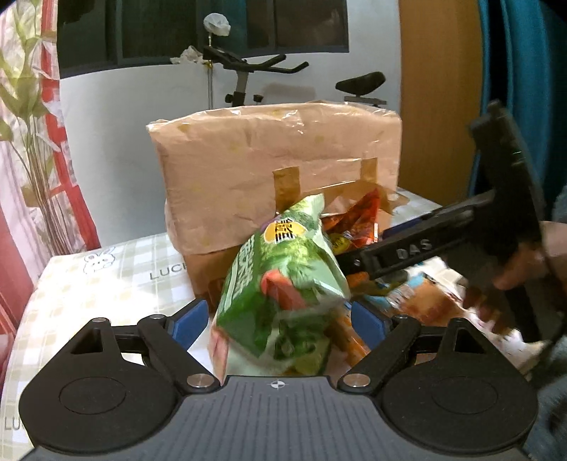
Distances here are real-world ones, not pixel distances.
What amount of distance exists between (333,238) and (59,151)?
741 mm

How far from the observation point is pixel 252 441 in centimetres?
4.1

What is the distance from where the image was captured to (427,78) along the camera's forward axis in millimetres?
627

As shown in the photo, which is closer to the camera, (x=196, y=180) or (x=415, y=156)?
(x=196, y=180)

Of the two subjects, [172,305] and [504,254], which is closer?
[504,254]

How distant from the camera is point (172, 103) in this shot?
1248 mm

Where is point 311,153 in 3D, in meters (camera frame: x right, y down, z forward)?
(0.034, -0.087, 0.255)

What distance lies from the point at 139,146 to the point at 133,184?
0.617 feet

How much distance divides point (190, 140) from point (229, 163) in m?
0.04

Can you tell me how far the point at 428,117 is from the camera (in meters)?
0.69

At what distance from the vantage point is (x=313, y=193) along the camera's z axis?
27.9 centimetres

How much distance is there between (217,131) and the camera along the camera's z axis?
0.21 meters

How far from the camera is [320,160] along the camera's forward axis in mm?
264

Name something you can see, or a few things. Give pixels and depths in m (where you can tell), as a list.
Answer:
- exercise bike (248, 71): 0.997 m
- checked tablecloth (106, 280): 0.364 m
- taped cardboard box (276, 170): 0.250 m
- green rice-cracker bag (283, 283)

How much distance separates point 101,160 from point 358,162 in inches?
43.26

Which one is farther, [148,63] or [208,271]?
[148,63]

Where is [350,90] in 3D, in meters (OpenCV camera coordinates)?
(0.318, -0.659, 1.003)

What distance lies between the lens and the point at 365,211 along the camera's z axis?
25.6 centimetres
